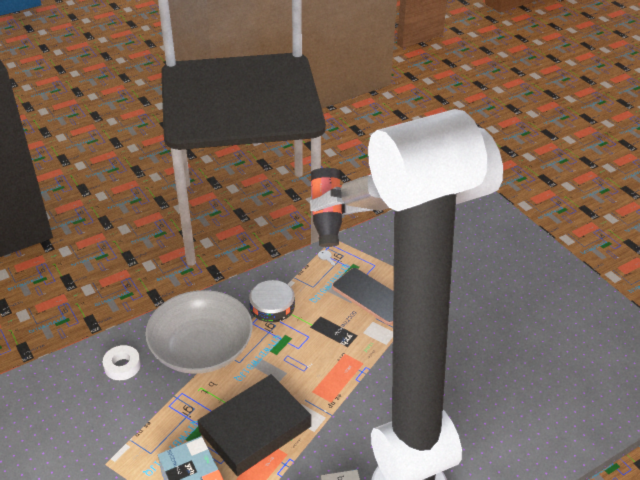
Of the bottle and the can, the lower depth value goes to the bottle.
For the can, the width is 0.3 ft.
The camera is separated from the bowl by 5.2 ft.
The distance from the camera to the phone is 5.4 ft.
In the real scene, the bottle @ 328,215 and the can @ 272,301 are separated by 1.2 ft, point to point.
